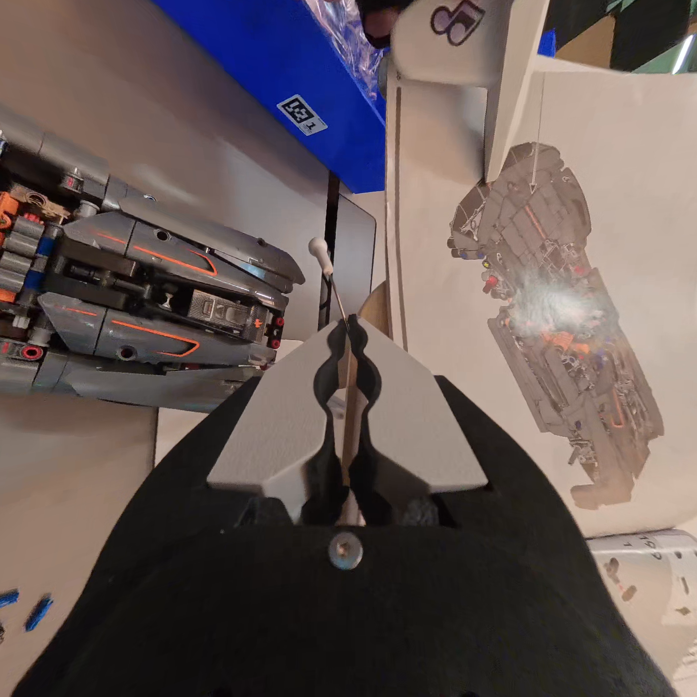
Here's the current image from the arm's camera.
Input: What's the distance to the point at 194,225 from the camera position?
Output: 16.8 centimetres
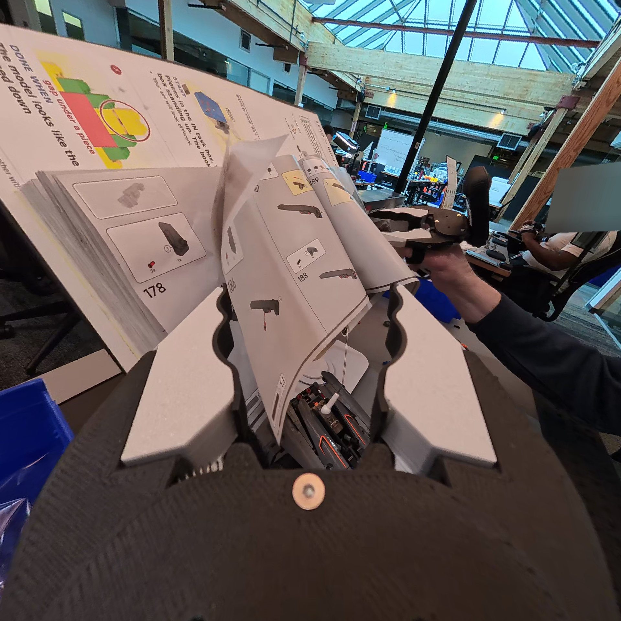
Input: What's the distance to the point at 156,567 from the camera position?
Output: 4.0 centimetres
